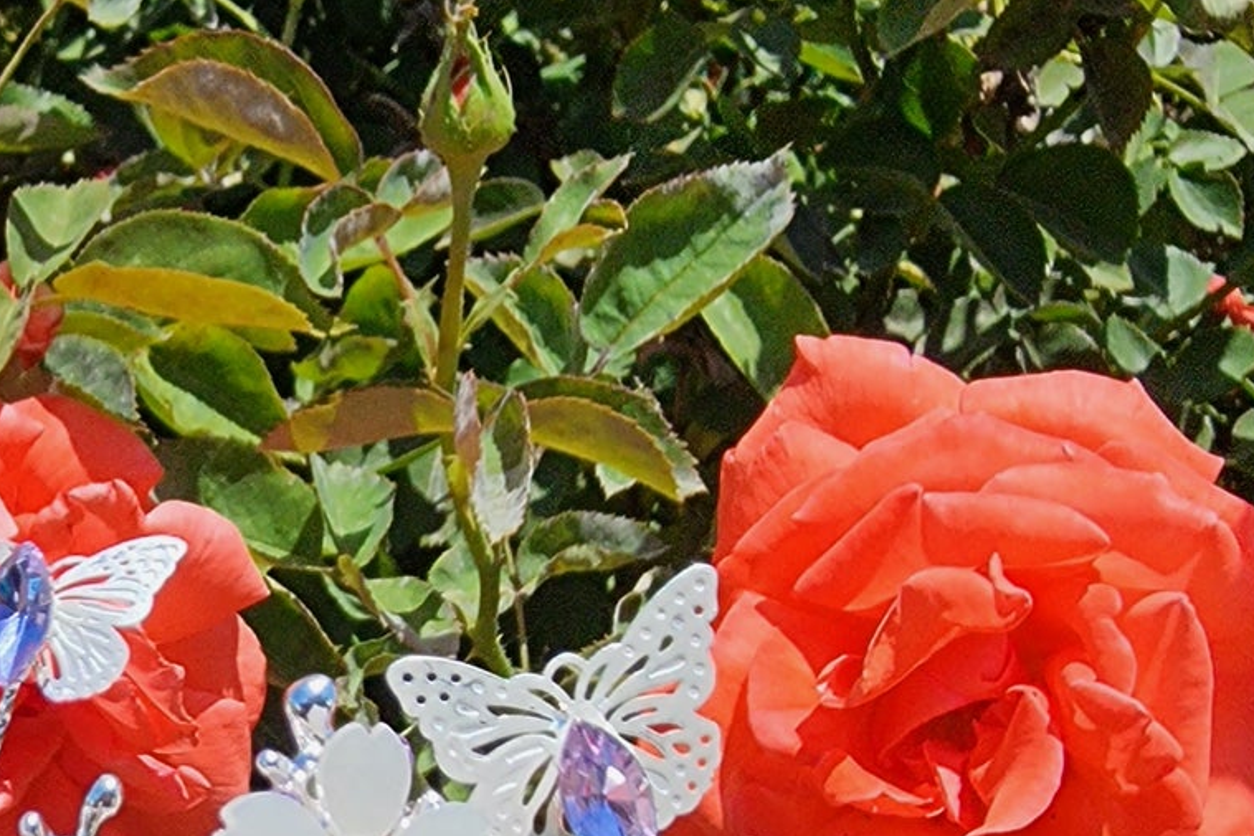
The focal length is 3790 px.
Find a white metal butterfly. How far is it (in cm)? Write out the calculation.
Location: (575, 696)
Edges: (438, 765), (709, 669)
Apparent size = √((709 − 438)² + (765 − 669)²) = 288 px
True size ≈ 2.0 cm
Depth = focal length × true size / apparent size = 3790 × 2.0 / 288 = 26.3 cm
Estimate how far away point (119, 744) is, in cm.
26.1
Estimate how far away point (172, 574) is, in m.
0.26
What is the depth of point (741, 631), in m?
0.26
